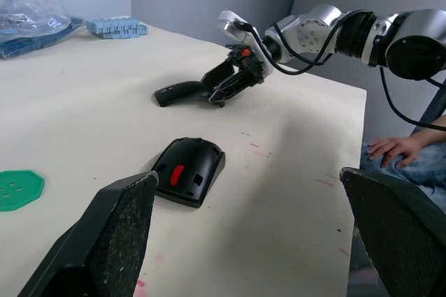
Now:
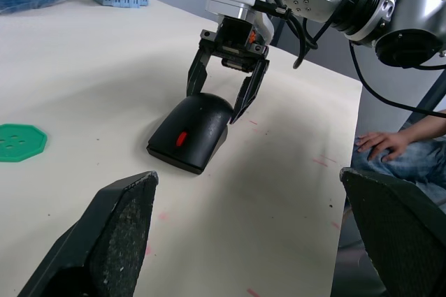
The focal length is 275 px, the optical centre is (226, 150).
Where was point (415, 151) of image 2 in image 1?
[430, 155]
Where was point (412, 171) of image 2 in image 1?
[429, 176]
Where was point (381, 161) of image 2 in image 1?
[395, 168]
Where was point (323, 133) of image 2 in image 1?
[327, 150]
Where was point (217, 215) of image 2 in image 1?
[218, 251]
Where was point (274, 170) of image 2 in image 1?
[277, 196]
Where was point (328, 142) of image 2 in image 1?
[333, 159]
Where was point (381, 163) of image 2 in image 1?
[395, 169]
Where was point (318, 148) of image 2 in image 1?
[323, 166]
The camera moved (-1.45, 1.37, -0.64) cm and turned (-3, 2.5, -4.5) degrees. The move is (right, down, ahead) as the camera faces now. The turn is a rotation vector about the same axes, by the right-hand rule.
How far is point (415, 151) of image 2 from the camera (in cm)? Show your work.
In image 1: (430, 155)
Lens distortion: small
Corrected for the turn = (430, 155) rotated by (3, -2.5, 4.5) degrees = (411, 156)
Disparity in y = 156 - 151 = 5 px, too small to triangulate
Depth ≈ 92.0 cm
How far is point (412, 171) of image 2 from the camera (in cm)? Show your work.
In image 1: (429, 176)
Lens distortion: small
Corrected for the turn = (429, 176) rotated by (3, -2.5, 4.5) degrees = (408, 176)
Disparity in y = 176 - 171 = 5 px, too small to triangulate
Depth ≈ 91.0 cm
